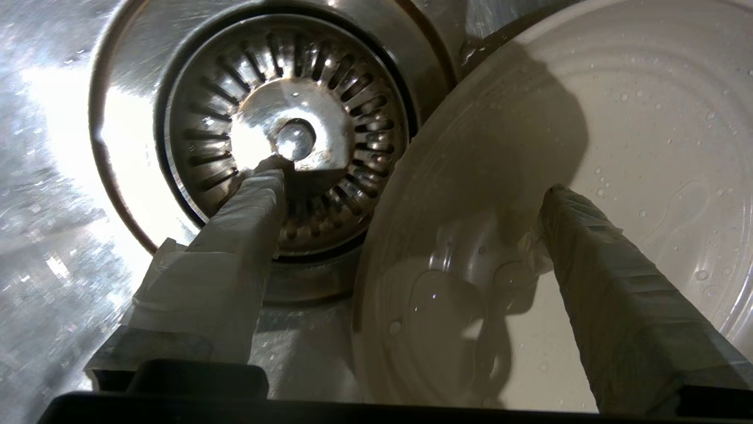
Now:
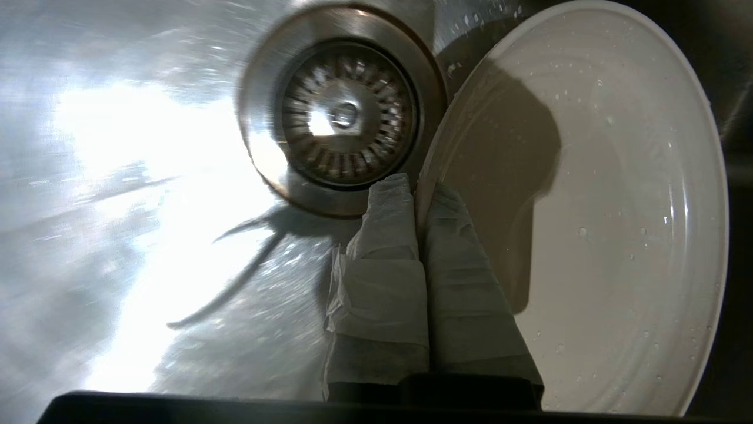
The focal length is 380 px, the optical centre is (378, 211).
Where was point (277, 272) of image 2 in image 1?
hidden
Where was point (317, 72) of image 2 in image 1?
[240, 64]
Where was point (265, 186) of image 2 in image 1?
hidden
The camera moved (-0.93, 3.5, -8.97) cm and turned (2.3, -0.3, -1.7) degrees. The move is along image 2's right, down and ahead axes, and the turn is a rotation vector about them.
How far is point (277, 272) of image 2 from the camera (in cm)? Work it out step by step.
Match in image 1: hidden, so can't triangulate
Depth by eye ≈ 24.3 cm
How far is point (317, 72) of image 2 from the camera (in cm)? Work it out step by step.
Match in image 1: (240, 64)
Lens distortion: small
With the camera's turn undone = (240, 64) rotated by (-2.3, 0.3, 1.7) degrees = (248, 78)
Disparity in x = 248 - 317 = -69 px
Pixels from centre = 248 - 378 = -130 px
Depth = (focal length × move right - pixels from centre × move ahead) / disparity = (380 × (-0.93) - (-130) × (-8.97)) / (-69) = (-353.4 - 1166.1) / (-69) = -1519.5 / (-69) = 22.0 cm
